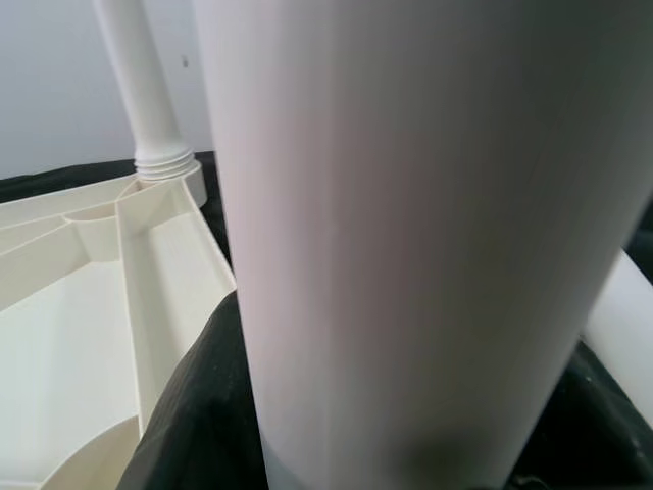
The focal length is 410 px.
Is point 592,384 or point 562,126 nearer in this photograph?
point 562,126

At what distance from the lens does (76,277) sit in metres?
0.326

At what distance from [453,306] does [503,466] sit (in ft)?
0.109

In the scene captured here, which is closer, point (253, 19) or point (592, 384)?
point (253, 19)

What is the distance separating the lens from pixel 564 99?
3.8 cm

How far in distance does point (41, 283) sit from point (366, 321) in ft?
1.140

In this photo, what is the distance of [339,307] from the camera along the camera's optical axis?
0.048 m

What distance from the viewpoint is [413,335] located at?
4.9cm

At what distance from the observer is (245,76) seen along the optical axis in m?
0.042

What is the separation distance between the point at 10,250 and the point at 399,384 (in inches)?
13.52

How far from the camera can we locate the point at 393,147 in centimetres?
3.9

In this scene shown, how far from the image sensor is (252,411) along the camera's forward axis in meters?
0.061

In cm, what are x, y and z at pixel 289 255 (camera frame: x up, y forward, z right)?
(-0.2, 4.8, -0.4)

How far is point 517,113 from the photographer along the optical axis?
38 mm

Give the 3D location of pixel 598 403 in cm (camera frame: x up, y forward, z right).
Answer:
(-2.4, 6.0, 4.0)

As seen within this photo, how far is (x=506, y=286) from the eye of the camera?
0.155ft

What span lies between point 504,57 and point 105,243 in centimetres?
36.0

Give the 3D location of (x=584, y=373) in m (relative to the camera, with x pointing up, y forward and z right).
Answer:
(-0.020, 0.063, 0.039)

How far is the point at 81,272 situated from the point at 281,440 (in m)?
0.334

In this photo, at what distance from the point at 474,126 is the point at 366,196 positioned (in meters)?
0.012
